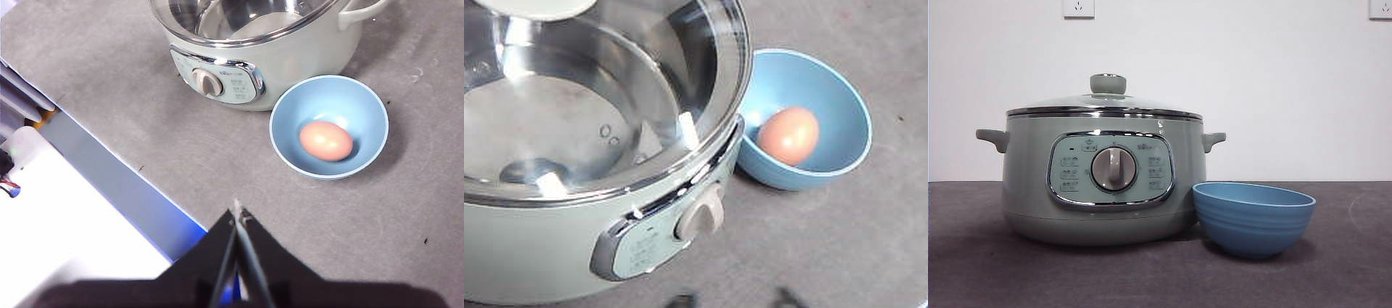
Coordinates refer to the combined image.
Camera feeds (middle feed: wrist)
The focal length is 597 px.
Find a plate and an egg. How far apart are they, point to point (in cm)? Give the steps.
Plate: pixel (845, 156), depth ≈ 44.4 cm
Egg: pixel (787, 133), depth ≈ 46.0 cm
Difference across the image ≈ 4.5 cm
Depth difference = 46.0 - 44.4 = 1.6 cm
Straight-line distance = √(difference across the image² + depth difference²) = √(4.5² + 1.6²) = 4.8 cm
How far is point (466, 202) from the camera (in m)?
0.260
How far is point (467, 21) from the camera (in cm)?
37.7
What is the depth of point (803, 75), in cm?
47.4
